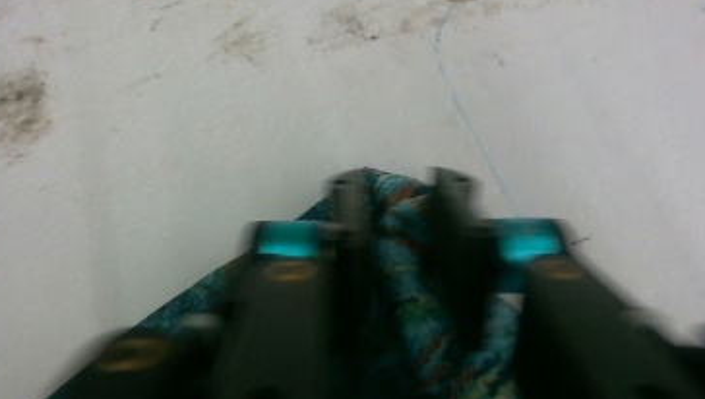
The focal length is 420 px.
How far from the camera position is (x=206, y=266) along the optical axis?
0.366ft

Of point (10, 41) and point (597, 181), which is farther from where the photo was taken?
point (10, 41)

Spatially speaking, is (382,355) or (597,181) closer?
(382,355)

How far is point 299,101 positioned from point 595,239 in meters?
0.091

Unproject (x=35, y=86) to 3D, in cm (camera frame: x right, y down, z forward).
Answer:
(-10.2, -3.6, 13.6)

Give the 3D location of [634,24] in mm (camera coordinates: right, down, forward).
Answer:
(89, -56, 133)

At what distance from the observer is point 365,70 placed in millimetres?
131

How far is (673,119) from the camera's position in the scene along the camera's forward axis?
120 millimetres

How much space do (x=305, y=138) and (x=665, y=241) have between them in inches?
3.94

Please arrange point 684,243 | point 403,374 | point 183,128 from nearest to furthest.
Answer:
point 403,374
point 684,243
point 183,128

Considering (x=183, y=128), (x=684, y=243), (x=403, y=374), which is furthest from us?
(x=183, y=128)

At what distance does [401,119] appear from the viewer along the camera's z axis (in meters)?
0.124

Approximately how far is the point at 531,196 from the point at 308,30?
8.6cm

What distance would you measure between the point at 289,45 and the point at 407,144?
0.051m

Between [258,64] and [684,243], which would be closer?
[684,243]

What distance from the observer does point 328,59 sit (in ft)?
0.437

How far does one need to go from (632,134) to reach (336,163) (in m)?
0.085

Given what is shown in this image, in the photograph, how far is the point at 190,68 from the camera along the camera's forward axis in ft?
0.443

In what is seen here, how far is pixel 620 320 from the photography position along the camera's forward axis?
6.0 centimetres

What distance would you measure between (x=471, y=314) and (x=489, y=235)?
15 mm

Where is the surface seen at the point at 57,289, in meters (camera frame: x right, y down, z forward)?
(-0.079, 0.024, 0.112)

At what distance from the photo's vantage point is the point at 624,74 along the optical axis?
0.126 metres

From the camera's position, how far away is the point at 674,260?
0.105 m
